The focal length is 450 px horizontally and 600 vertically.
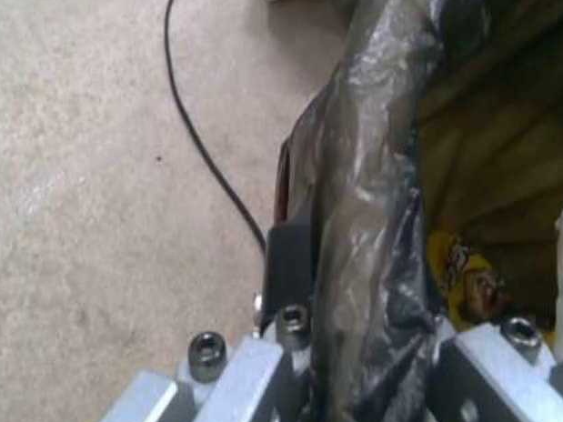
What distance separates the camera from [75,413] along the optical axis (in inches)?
15.03

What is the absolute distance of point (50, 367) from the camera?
0.40 m

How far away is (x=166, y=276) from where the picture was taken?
0.45m

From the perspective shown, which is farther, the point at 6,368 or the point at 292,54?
the point at 292,54

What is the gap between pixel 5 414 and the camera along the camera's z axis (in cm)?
37.9

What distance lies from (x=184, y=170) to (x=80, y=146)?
126mm

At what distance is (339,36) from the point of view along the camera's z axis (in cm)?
67.6

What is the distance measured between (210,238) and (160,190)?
0.255ft

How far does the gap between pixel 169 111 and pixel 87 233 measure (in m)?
0.16

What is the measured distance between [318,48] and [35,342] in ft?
1.51

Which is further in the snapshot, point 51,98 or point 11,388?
point 51,98

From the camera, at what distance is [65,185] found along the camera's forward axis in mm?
501

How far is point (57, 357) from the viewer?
40.5 centimetres

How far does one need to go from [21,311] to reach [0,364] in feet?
0.13

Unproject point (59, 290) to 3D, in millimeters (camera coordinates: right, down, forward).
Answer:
(-216, 58, 437)

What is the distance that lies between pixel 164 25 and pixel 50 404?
1.393ft

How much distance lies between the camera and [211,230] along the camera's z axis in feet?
1.59

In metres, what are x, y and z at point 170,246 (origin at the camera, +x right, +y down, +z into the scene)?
(-0.116, 0.028, 0.470)

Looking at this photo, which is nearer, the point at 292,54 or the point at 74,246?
the point at 74,246

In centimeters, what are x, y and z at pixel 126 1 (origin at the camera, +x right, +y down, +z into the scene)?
(-23.5, -24.0, 67.2)

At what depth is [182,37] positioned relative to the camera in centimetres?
64.6
